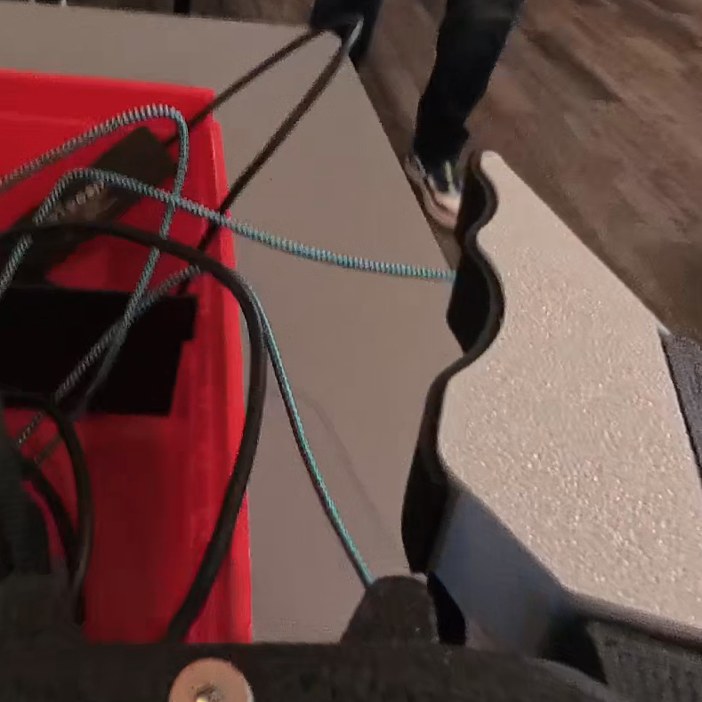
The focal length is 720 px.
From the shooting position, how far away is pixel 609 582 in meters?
0.07

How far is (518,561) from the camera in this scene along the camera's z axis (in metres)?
0.07

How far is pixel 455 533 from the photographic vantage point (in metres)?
0.08

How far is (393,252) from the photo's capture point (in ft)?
1.55

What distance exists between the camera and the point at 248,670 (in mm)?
58
